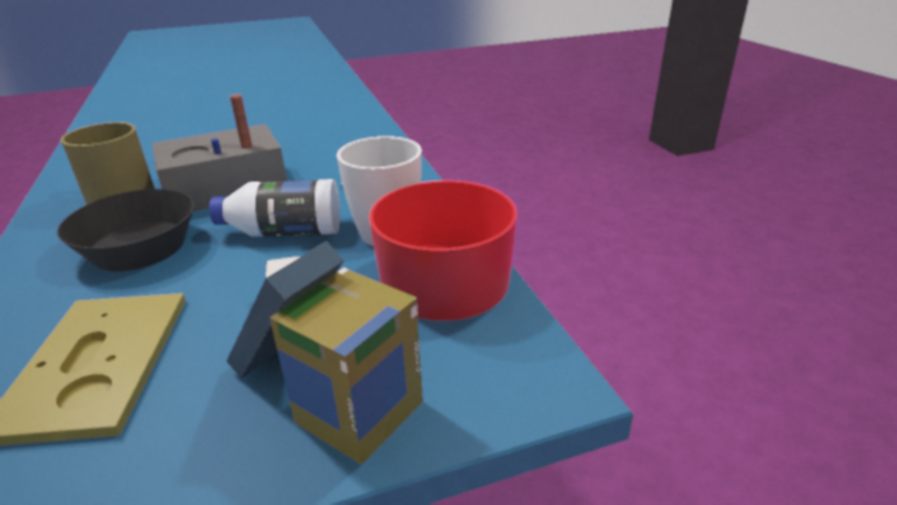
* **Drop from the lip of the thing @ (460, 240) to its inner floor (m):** 0.07 meters
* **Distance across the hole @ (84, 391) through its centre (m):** 0.04 meters
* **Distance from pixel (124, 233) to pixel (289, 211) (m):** 0.20 meters
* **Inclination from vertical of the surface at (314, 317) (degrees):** 90°
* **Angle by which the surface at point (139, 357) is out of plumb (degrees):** 90°
